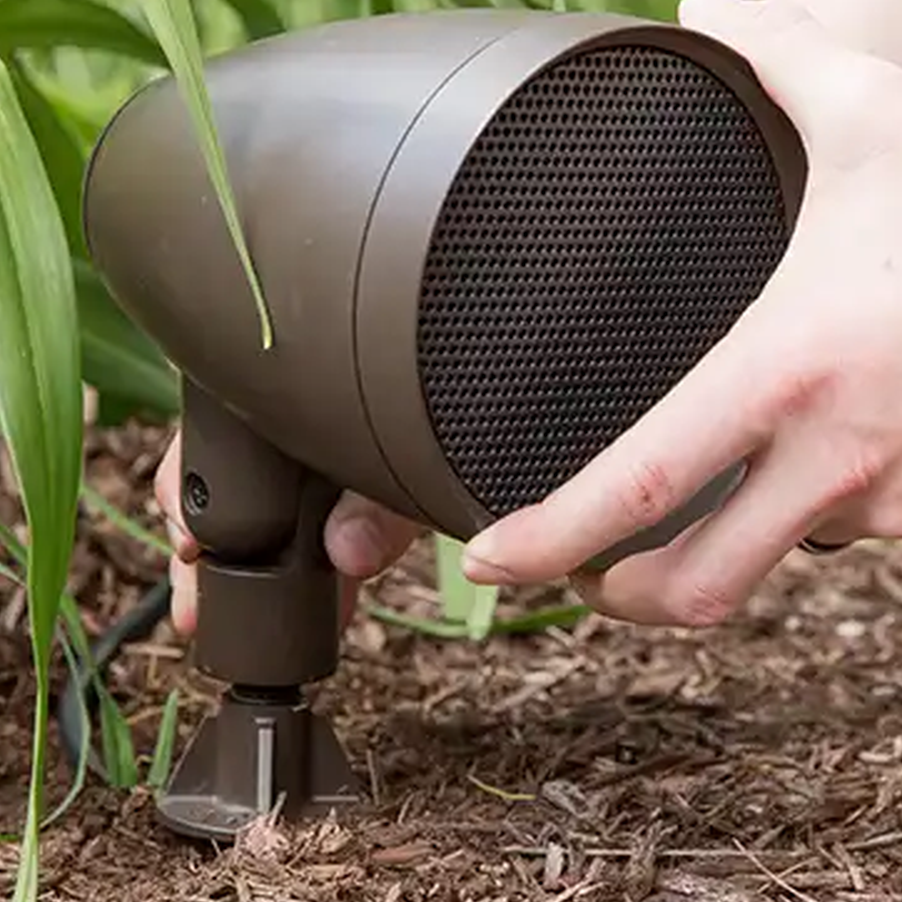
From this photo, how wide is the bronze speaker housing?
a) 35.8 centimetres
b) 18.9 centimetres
b
